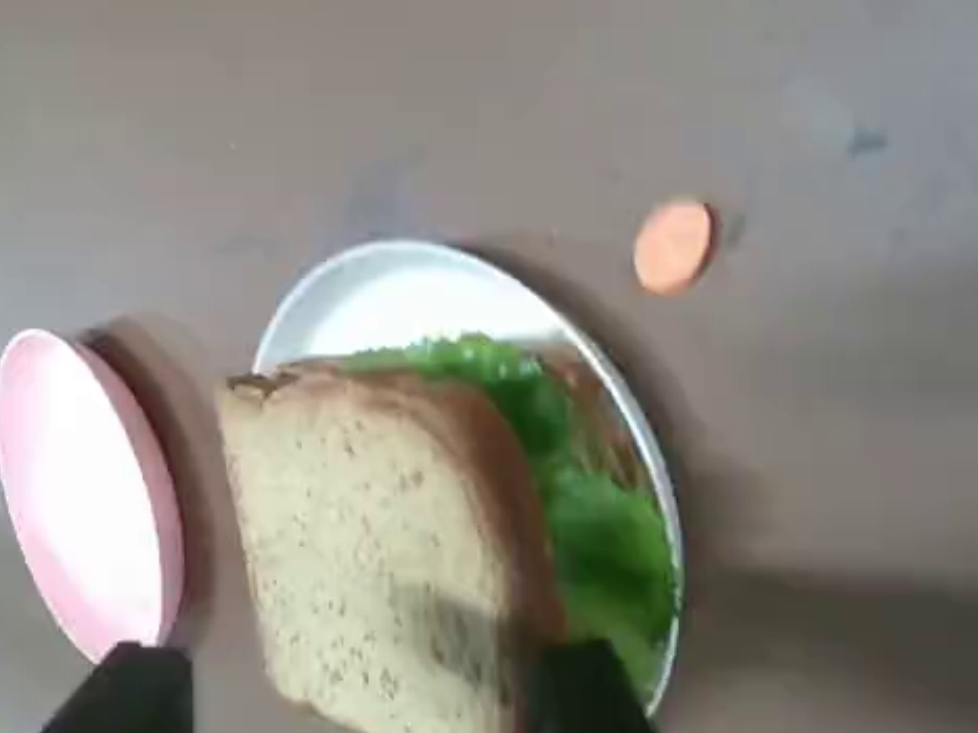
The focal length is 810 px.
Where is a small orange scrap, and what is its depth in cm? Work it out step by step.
Location: (673, 243)
Edge pixels: (677, 200), (677, 292)
Span in pixels = 292 - 200 = 92 px
Actual span: about 2.3 cm
Depth = focal length * actual span / span in pixels = 810 * 2.3 / 92 = 20.2 cm
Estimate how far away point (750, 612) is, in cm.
21.5
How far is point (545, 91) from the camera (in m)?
0.226
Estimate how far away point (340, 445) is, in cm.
21.7
